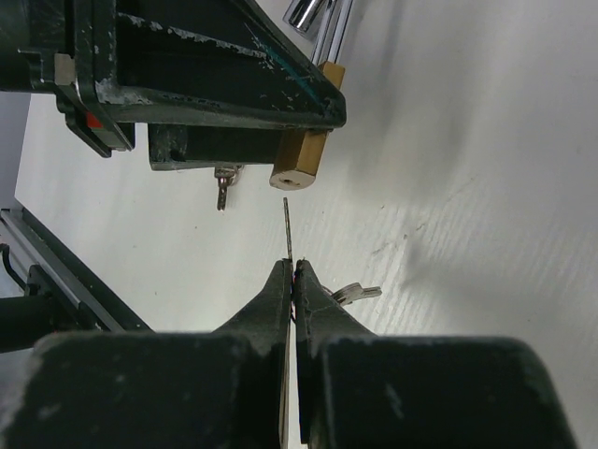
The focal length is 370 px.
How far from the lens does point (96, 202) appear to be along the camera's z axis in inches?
16.28

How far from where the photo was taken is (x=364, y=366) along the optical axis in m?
0.03

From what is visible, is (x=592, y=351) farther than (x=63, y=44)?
Yes

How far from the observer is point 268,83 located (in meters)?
0.12

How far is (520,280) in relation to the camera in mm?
160

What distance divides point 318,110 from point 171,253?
0.23 m

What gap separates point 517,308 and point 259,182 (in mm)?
173

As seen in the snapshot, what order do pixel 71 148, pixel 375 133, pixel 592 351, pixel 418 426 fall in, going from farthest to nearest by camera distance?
pixel 71 148
pixel 375 133
pixel 592 351
pixel 418 426

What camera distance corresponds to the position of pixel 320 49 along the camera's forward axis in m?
0.22

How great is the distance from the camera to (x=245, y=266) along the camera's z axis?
26.4 centimetres

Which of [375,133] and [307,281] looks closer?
[307,281]

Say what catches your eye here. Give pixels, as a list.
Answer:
- spare key [361, 293]

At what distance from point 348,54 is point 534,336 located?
7.06 inches

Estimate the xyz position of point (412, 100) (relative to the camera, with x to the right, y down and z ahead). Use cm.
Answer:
(6.1, -6.7, 19.4)

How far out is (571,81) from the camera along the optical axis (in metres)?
0.15

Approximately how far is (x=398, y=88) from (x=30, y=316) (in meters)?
0.46

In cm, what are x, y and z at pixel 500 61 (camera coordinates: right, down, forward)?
(9.4, -7.7, 16.9)

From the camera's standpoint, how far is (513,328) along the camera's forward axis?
0.16 m
